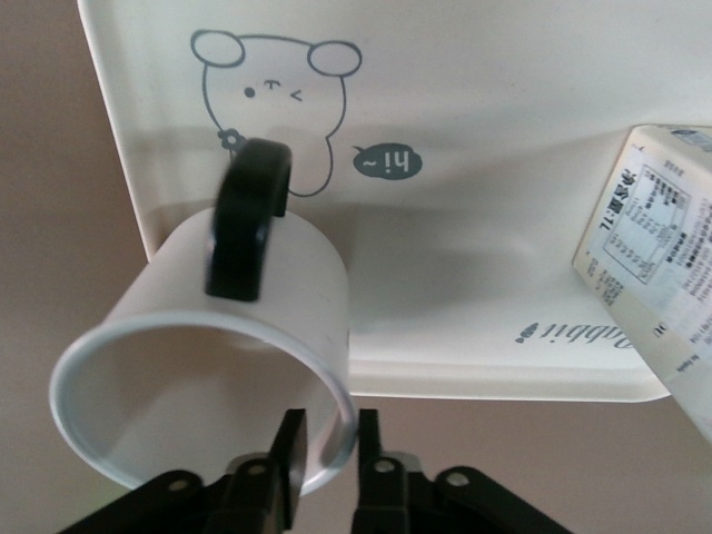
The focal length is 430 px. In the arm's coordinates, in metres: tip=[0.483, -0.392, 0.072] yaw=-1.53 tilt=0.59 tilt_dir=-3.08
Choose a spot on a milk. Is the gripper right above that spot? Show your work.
Milk: at (668, 256)
Where the gripper would land: (332, 434)
Gap right in the image ≈ 0.125 m
Gap up in the image ≈ 0.055 m
Image right, in the arm's axes = (cos(yaw), sin(yaw)) = (cos(-1.53), sin(-1.53)) = (0.041, -0.999)
Image up, in the arm's axes = (-sin(yaw), cos(yaw)) = (0.999, 0.041)
Move = gap right * image right + gap up * image up = 0.125 * (0.041, -0.999) + 0.055 * (0.999, 0.041) = (0.060, -0.123) m
New position = tip + move = (0.483, -0.392) + (0.060, -0.123) = (0.543, -0.515) m
Length of the move = sqrt(0.060^2 + (-0.123)^2) = 0.137 m
Lined up (within 0.02 m)? 0.137 >= 0.02, so no
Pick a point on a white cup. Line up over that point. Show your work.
White cup: at (257, 335)
Where the gripper would land: (332, 434)
Gap right in the image ≈ -0.019 m
Gap up in the image ≈ 0.057 m
Image right, in the arm's axes = (cos(yaw), sin(yaw)) = (cos(-1.53), sin(-1.53)) = (0.041, -0.999)
Image up, in the arm's axes = (-sin(yaw), cos(yaw)) = (0.999, 0.041)
Move = gap right * image right + gap up * image up = -0.019 * (0.041, -0.999) + 0.057 * (0.999, 0.041) = (0.056, 0.021) m
New position = tip + move = (0.483, -0.392) + (0.056, 0.021) = (0.539, -0.371) m
Length of the move = sqrt(0.056^2 + 0.021^2) = 0.060 m
Lined up before the move (within 0.02 m)? 0.060 >= 0.02, so no
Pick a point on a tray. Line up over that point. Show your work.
Tray: at (467, 78)
Where the gripper would land: (332, 434)
Gap right in the image ≈ 0.054 m
Gap up in the image ≈ 0.106 m
Image right, in the arm's axes = (cos(yaw), sin(yaw)) = (cos(-1.53), sin(-1.53)) = (0.041, -0.999)
Image up, in the arm's axes = (-sin(yaw), cos(yaw)) = (0.999, 0.041)
Move = gap right * image right + gap up * image up = 0.054 * (0.041, -0.999) + 0.106 * (0.999, 0.041) = (0.108, -0.050) m
New position = tip + move = (0.483, -0.392) + (0.108, -0.050) = (0.591, -0.442) m
Length of the move = sqrt(0.108^2 + (-0.050)^2) = 0.119 m
Lined up before the move (within 0.02 m)? 0.119 >= 0.02, so no
